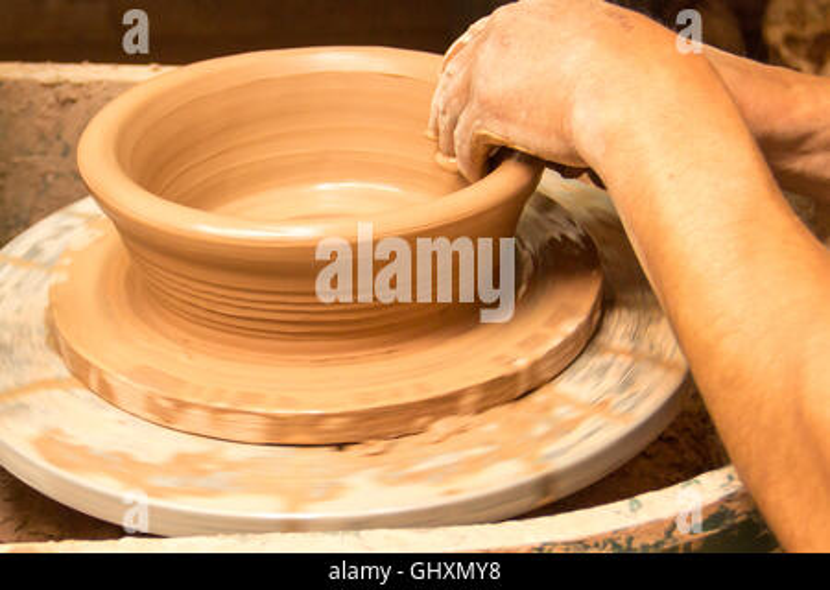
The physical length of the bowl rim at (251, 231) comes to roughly 0.245 meters.
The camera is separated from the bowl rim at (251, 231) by 0.776 meters.
